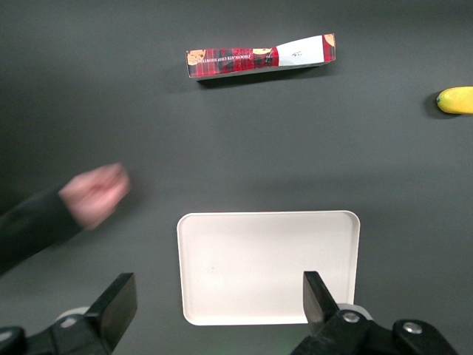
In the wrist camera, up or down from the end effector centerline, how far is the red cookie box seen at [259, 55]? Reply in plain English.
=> It's 0.199 meters up.
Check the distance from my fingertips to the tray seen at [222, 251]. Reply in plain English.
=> Around 0.428 meters to the tray seen at [222, 251].
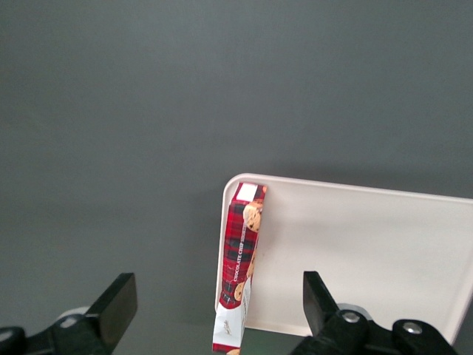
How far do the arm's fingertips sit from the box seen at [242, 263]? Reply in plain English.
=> Something like 0.164 meters.
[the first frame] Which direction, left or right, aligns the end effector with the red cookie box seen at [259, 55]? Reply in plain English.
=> I'm going with right.
